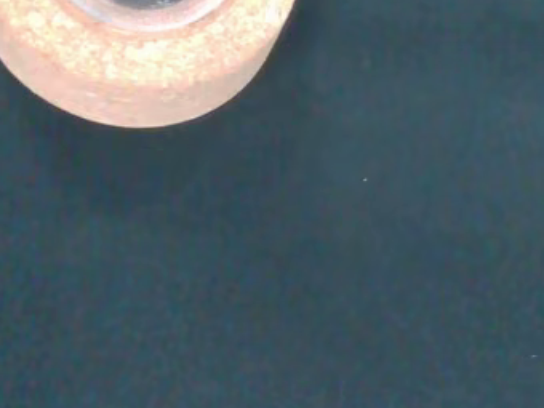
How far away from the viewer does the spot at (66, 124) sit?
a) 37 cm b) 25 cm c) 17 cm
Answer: b
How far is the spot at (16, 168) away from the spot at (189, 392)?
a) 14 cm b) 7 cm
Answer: b
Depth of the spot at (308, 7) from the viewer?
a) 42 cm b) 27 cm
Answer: b
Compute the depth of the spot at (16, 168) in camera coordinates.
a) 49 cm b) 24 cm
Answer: b
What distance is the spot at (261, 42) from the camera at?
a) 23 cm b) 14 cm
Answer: a
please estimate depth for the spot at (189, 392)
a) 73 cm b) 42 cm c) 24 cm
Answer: c
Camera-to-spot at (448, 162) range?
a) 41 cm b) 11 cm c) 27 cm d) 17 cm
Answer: c
